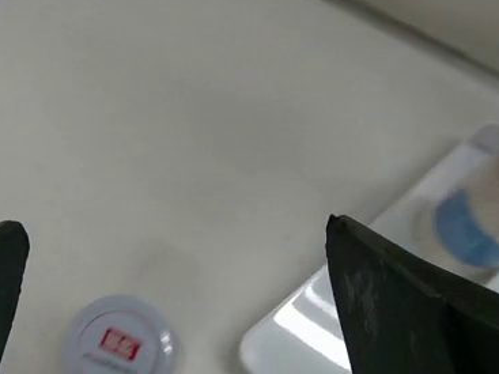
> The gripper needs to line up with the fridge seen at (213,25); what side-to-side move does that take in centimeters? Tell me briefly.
This photo doesn't show any fridge.
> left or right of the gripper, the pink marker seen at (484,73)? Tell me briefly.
I don't see the pink marker anywhere in the frame.
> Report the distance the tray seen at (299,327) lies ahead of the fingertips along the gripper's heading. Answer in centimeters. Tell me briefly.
7.0 cm in the pointing direction.
